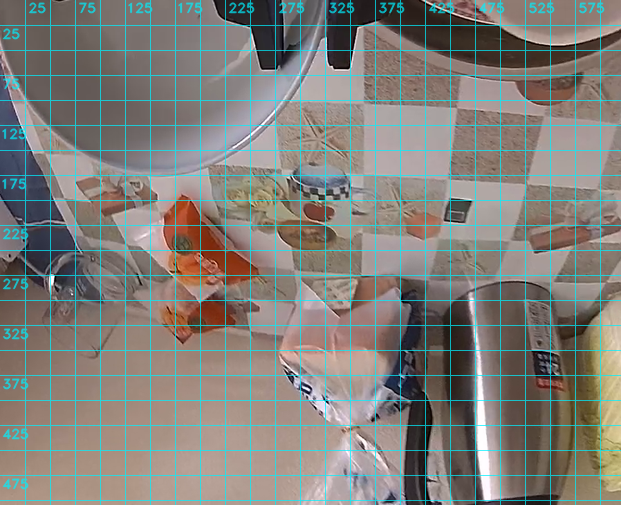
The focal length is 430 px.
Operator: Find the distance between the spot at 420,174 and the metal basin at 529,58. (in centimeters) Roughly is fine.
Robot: 14 cm
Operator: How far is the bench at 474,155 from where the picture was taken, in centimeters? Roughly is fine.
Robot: 29 cm
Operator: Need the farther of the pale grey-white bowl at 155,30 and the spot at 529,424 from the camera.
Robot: The spot at 529,424
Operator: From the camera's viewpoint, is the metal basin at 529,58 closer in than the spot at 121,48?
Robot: No
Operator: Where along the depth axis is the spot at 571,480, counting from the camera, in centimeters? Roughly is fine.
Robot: 36 cm
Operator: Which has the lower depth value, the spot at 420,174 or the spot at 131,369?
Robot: The spot at 420,174
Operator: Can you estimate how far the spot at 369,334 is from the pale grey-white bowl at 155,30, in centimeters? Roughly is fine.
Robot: 28 cm
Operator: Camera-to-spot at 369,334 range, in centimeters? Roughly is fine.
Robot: 35 cm
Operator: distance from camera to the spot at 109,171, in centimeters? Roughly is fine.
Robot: 38 cm
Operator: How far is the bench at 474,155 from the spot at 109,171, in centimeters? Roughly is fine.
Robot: 33 cm
